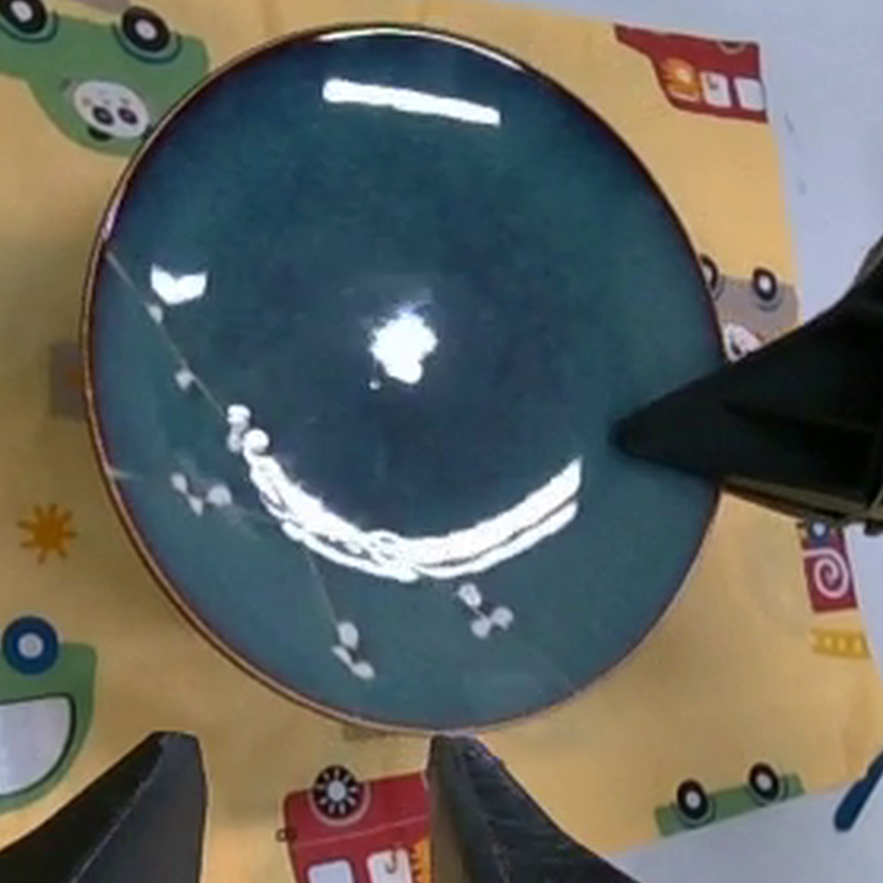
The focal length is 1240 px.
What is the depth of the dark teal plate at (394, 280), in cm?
37.4
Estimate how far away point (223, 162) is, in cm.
35.6
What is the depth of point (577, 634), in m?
0.393
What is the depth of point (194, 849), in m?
0.146
